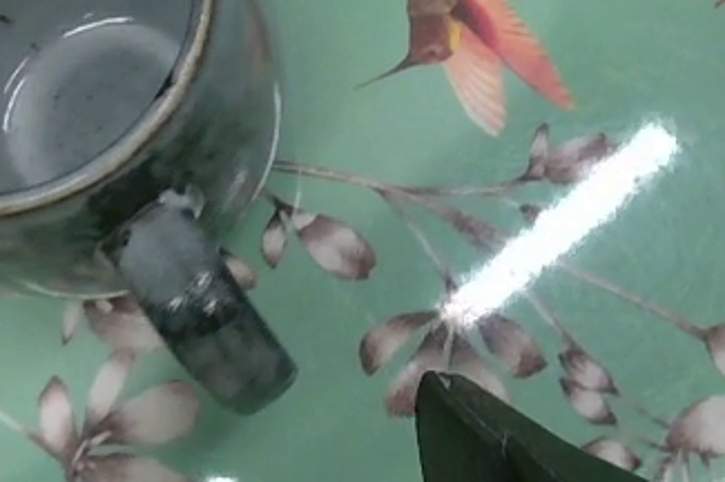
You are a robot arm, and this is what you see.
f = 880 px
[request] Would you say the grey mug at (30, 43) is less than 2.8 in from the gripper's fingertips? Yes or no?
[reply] No.
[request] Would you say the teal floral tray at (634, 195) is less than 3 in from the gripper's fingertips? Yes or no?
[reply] No.
